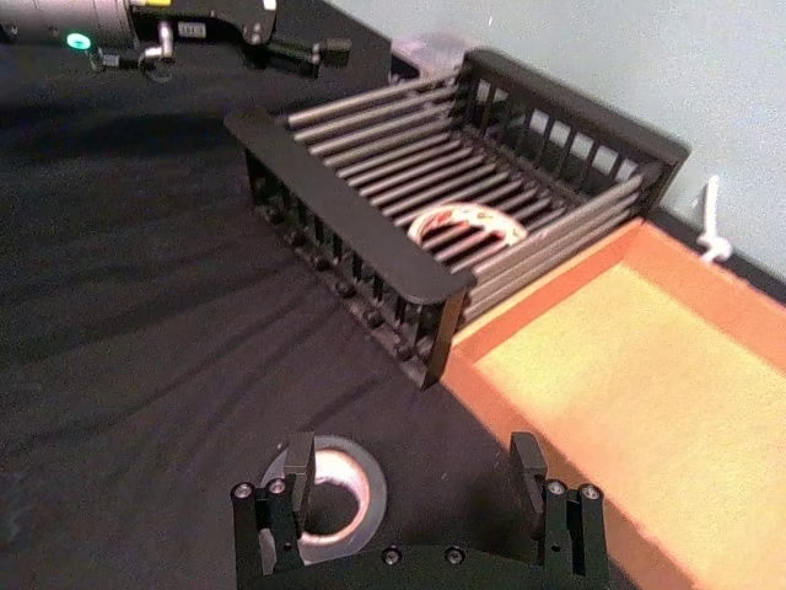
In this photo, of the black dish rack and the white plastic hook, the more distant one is the white plastic hook.
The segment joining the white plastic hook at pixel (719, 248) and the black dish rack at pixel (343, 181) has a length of 31.4 cm.
